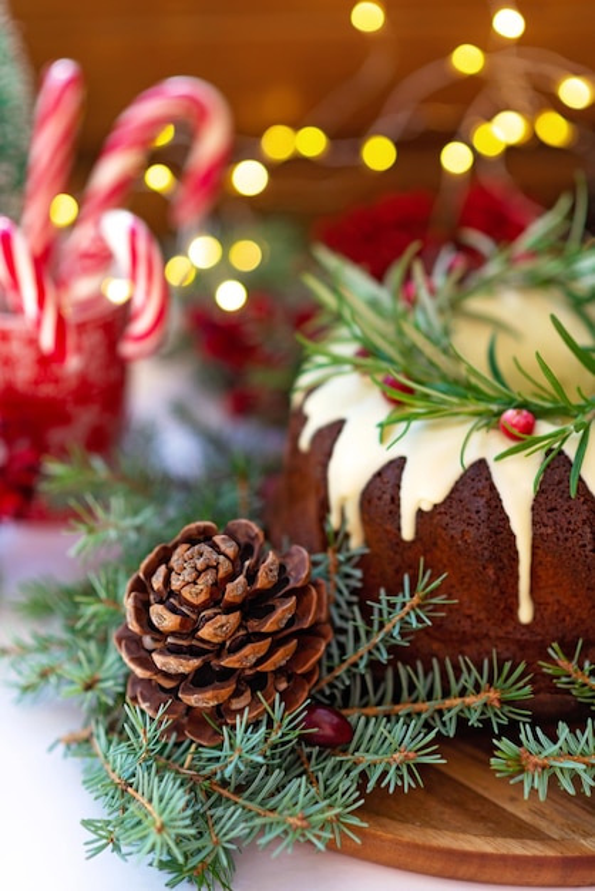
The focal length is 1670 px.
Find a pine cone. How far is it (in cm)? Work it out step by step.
Location: (221, 628)
Endpoints: (141, 705), (303, 551)
Span in pixels = √((303 - 141)² + (705 - 551)²) = 224 px
Physical span ≈ 6.7 cm
Depth = focal length · physical span / span in pixels = 1670 · 6.7 / 224 = 50.0 cm
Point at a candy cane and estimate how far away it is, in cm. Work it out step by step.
Location: (50, 150)
Endpoints: (34, 255), (67, 59)
Span in pixels = √((67 - 34)² + (255 - 59)²) = 199 px
Physical span ≈ 7.6 cm
Depth = focal length · physical span / span in pixels = 1670 · 7.6 / 199 = 63.8 cm
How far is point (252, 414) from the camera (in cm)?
70.5
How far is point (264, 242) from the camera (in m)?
0.783
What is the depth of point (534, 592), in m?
0.523
